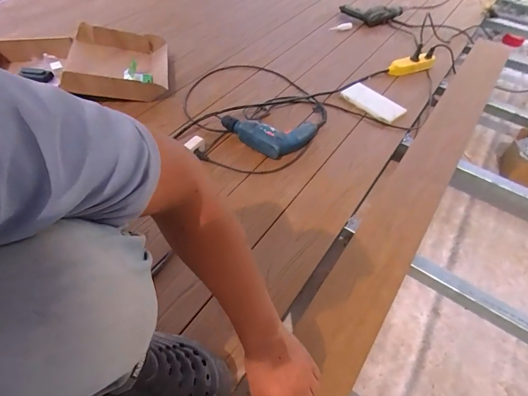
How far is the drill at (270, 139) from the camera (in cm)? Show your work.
Opposite edges: (221, 122), (317, 130)
Actual size ≈ 29.1 cm
Size in pixels = sqrt((317 - 221)^2 + (130 - 122)^2) = 96 px
Focal length ≈ 330 px
Distance from the camera = focal length * actual size / size in pixels = 330 * 29.1 / 96 = 100.0 cm
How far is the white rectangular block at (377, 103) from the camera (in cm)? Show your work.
Opposite edges: (346, 88), (398, 118)
Actual size ≈ 20.2 cm
Size in pixels = sqrt((398 - 346)^2 + (118 - 88)^2) = 60 px
Distance from the camera = focal length * actual size / size in pixels = 330 * 20.2 / 60 = 111.1 cm
